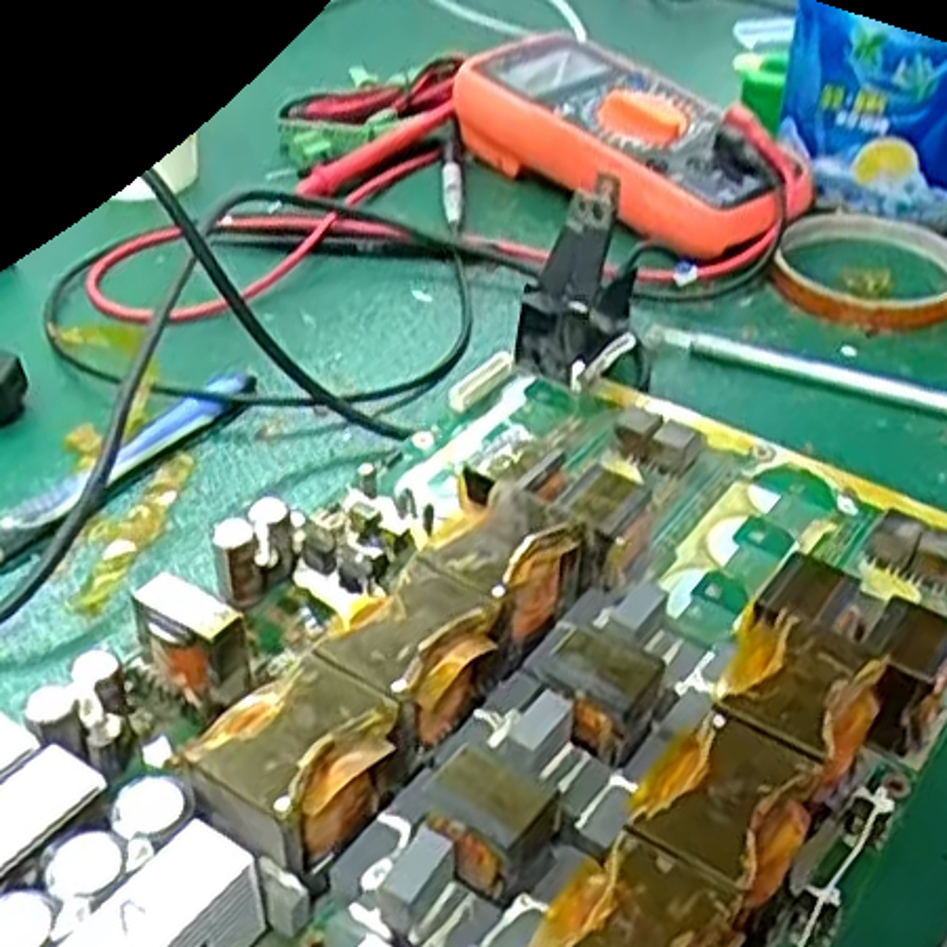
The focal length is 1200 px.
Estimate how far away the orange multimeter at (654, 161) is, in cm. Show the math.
Endpoints: (460, 67), (795, 220)
Physical size ≈ 16.9 cm
Size in pixels = √((795 − 460)² + (220 − 67)²) = 368 px
Depth = focal length × physical size ÷ size in pixels = 1200 × 16.9 ÷ 368 = 55.1 cm
